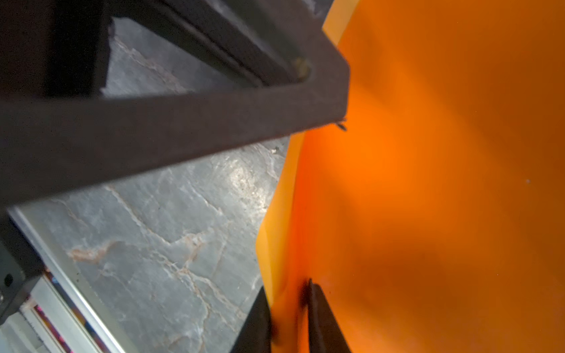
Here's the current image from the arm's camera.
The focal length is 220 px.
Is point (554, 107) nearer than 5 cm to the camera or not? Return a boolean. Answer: False
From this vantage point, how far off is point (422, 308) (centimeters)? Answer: 9.7 cm
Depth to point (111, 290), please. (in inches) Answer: 5.7 in
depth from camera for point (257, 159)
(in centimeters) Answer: 10.9 cm
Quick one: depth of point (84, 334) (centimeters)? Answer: 16.1 cm
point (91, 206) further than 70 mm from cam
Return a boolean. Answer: True
